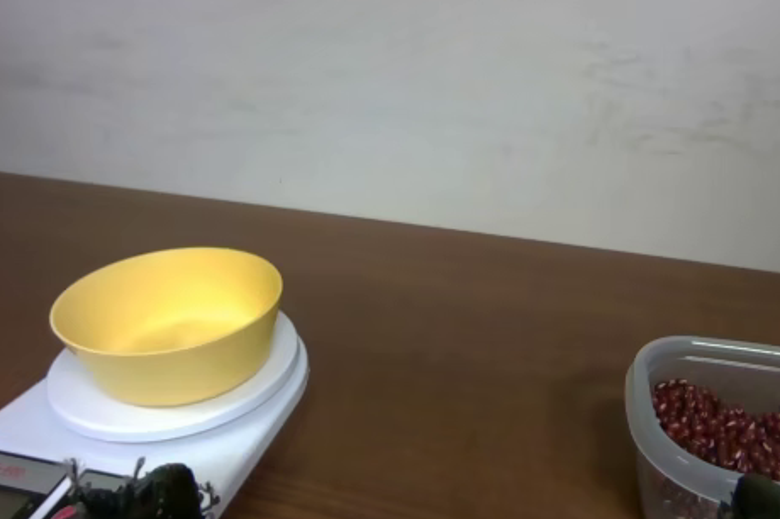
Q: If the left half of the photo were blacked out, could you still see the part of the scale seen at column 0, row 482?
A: no
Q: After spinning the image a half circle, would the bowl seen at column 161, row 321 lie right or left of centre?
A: right
